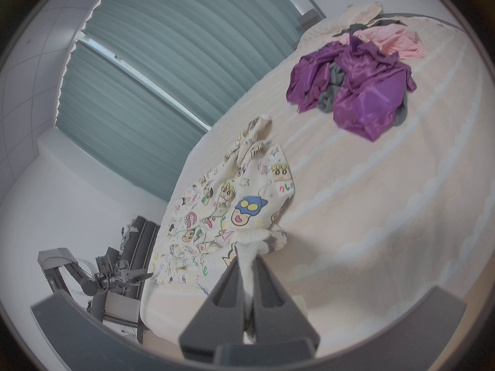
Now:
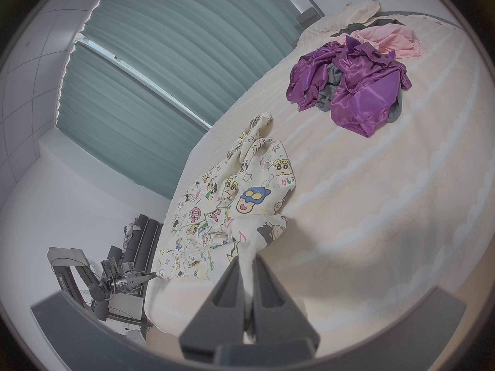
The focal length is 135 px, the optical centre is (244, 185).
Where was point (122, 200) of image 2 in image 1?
[120, 201]
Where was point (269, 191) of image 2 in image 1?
[266, 201]
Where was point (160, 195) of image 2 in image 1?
[157, 197]
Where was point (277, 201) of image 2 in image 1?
[274, 212]
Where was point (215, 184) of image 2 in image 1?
[211, 188]
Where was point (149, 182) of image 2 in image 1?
[148, 183]
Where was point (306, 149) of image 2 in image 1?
[307, 153]
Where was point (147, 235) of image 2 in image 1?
[145, 237]
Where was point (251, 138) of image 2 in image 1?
[248, 140]
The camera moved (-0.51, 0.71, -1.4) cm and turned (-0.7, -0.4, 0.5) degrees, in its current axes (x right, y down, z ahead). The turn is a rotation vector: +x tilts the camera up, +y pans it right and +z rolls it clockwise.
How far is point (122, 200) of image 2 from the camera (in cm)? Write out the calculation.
Match in image 1: (120, 201)
Lens distortion: too large to triangulate
Estimated depth ~ 166.1 cm
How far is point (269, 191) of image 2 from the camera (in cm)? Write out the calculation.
Match in image 1: (266, 201)
Lens distortion: small
Without the rotation = (266, 201) rotated by (0.7, 0.4, -0.5) degrees = (267, 199)
Shift in y = 199 - 191 = 8 px, too small to triangulate
Estimated depth ~ 19.6 cm
